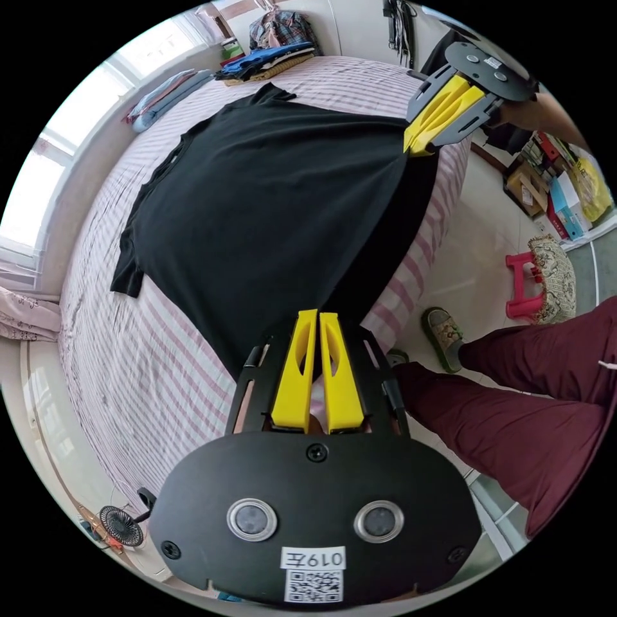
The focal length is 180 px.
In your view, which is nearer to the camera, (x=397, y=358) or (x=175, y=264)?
(x=175, y=264)

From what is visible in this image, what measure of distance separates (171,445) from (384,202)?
0.685 m

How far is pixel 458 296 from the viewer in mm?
819

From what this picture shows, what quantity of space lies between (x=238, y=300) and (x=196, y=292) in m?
0.097

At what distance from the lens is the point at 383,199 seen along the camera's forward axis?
0.227 m

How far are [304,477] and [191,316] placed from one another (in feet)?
1.110

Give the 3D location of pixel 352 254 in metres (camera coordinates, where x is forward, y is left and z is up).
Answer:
(0.237, -0.056, 0.082)

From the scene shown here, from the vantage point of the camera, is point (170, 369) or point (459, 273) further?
point (459, 273)

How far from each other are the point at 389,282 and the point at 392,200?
0.419 ft

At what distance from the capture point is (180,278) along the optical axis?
0.299m

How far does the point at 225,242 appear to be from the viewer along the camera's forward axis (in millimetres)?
281

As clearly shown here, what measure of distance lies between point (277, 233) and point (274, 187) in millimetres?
97

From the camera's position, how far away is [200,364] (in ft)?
0.946

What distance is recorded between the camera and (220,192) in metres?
0.292

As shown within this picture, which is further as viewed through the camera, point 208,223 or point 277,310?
point 208,223

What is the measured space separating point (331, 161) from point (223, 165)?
248 millimetres

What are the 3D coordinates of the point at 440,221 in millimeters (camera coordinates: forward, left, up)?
(240, -222, 160)

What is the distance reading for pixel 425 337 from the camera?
850 millimetres

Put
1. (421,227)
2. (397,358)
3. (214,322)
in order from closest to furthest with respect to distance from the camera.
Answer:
(421,227) < (214,322) < (397,358)

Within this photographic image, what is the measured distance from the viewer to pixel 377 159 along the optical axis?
0.760 feet

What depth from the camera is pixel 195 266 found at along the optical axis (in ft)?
0.959

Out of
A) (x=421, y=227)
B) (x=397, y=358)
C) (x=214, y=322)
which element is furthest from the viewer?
(x=397, y=358)

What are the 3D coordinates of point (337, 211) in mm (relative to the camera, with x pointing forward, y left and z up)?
(244, -39, 154)
